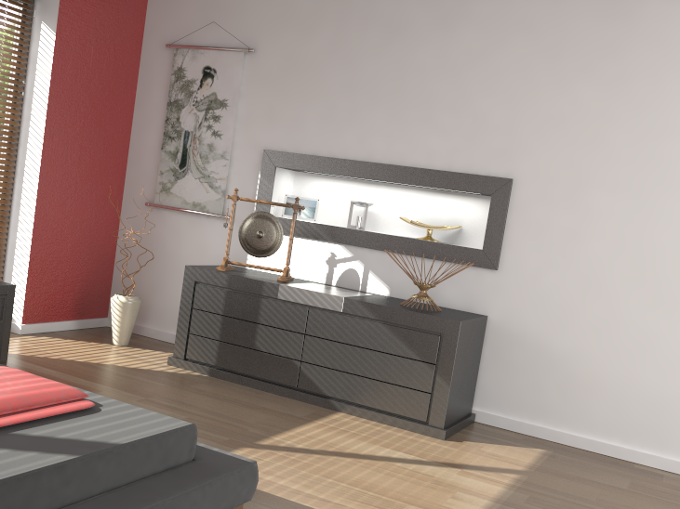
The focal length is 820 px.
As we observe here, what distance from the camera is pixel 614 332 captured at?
4.36 metres

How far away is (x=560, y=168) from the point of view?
449 cm

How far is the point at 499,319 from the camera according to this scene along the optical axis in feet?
15.1

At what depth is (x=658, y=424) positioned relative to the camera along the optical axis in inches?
168

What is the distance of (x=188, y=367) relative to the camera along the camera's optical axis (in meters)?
4.80

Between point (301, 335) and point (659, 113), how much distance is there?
218 centimetres

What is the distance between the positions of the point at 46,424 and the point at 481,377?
9.16ft

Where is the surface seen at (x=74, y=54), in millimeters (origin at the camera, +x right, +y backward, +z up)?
(-1663, -5145, 1257)

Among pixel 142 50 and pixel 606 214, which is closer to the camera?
pixel 606 214

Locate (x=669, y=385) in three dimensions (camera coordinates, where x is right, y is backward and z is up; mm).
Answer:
(1668, -4241, -664)

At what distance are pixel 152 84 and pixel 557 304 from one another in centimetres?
308

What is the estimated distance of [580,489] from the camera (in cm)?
367

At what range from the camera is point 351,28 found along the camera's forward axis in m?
5.02

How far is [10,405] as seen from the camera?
7.92ft

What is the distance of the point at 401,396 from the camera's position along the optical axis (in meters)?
4.26

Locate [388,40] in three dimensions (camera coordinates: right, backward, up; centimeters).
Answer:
(28, -492, 126)

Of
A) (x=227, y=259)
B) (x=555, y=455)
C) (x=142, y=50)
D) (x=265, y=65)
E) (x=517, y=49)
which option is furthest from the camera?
(x=142, y=50)

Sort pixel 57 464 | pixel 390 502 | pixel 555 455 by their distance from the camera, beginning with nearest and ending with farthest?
pixel 57 464
pixel 390 502
pixel 555 455

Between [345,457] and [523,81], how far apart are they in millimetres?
2300

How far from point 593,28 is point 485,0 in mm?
625

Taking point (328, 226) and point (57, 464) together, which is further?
point (328, 226)

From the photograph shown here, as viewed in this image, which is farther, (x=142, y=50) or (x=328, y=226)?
(x=142, y=50)

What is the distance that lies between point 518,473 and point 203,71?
3.27 m
